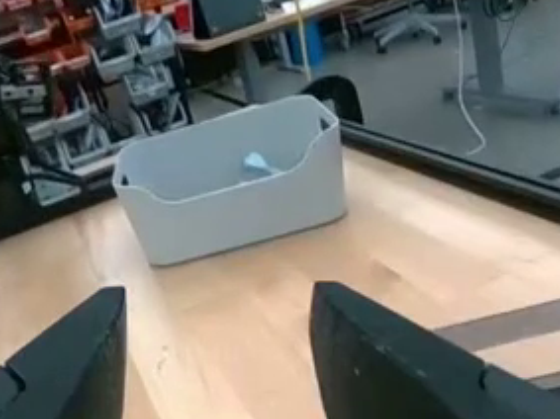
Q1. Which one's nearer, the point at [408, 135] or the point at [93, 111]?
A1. the point at [93, 111]

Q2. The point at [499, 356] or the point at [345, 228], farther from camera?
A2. the point at [345, 228]

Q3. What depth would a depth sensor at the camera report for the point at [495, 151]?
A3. about 2.72 metres

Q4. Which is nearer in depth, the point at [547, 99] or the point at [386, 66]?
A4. the point at [547, 99]

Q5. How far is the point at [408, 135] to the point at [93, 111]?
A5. about 1.51 metres

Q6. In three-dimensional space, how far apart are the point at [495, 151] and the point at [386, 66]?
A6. about 1.75 metres

